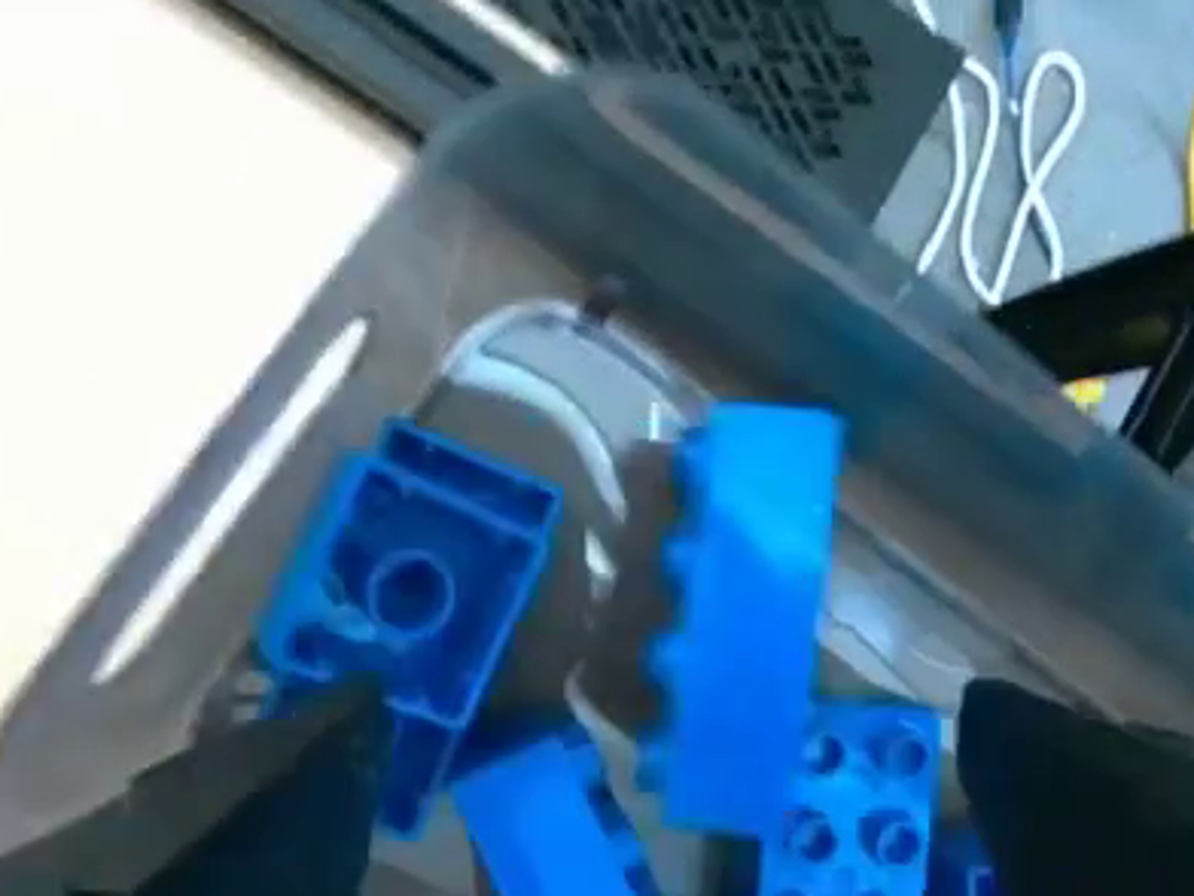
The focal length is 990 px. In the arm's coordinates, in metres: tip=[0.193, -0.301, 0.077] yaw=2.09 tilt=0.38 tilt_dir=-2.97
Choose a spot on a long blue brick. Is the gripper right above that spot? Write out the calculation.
Long blue brick: pixel (409, 580)
Spot straight below the gripper: (590, 636)
Gap right in the picture ≈ -0.032 m
Gap up in the picture ≈ 0.013 m
Picture right, in the arm's axes = (cos(yaw), sin(yaw)) = (cos(2.09), sin(2.09)) = (-0.496, 0.868)
Picture up, in the arm's axes = (-sin(yaw), cos(yaw)) = (-0.868, -0.496)
Move = gap right × picture right + gap up × picture up = -0.032 × (-0.496, 0.868) + 0.013 × (-0.868, -0.496) = (0.005, -0.034) m
Goal = tip + move = (0.193, -0.301) + (0.005, -0.034) = (0.198, -0.335) m
Length of the move = √(0.005² + (-0.034)²) = 0.034 m
Lined up (within 0.02 m)? 0.034 ≥ 0.02, so no
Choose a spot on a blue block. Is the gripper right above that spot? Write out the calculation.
Blue block: pixel (747, 553)
Spot straight below the gripper: (590, 636)
Gap right in the picture ≈ 0.021 m
Gap up in the picture ≈ 0.017 m
Picture right, in the arm's axes = (cos(yaw), sin(yaw)) = (cos(2.09), sin(2.09)) = (-0.496, 0.868)
Picture up, in the arm's axes = (-sin(yaw), cos(yaw)) = (-0.868, -0.496)
Move = gap right × picture right + gap up × picture up = 0.021 × (-0.496, 0.868) + 0.017 × (-0.868, -0.496) = (-0.025, 0.010) m
Goal = tip + move = (0.193, -0.301) + (-0.025, 0.010) = (0.168, -0.291) m
Length of the move = √((-0.025)² + 0.010²) = 0.027 m
Lined up (within 0.02 m)? 0.027 ≥ 0.02, so no
